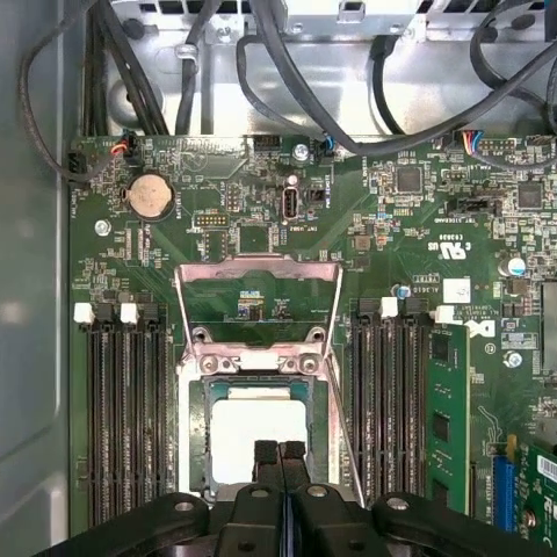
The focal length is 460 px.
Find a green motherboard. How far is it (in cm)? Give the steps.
Location: (446, 243)
Endpoints: (71, 335), (546, 332)
Apparent size = sqrt((546 - 71)^2 + (335 - 332)^2) = 475 px
Physical size: about 22.6 cm
Distance = focal length * physical size / apparent size = 460 * 22.6 / 475 = 21.9 cm
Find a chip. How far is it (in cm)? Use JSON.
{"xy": [407, 174], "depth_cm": 21.9}
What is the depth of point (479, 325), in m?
0.22
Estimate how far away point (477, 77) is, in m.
0.23
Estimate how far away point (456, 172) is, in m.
0.22
